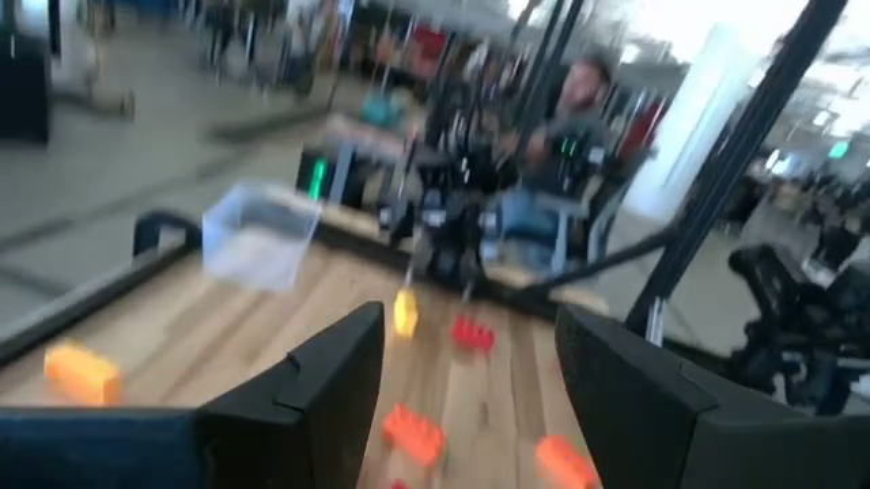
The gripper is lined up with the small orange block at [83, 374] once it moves 32.5 centimetres left and 18.1 centimetres down.
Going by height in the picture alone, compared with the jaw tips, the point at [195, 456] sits lower.
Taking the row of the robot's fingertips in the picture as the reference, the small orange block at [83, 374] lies below it.
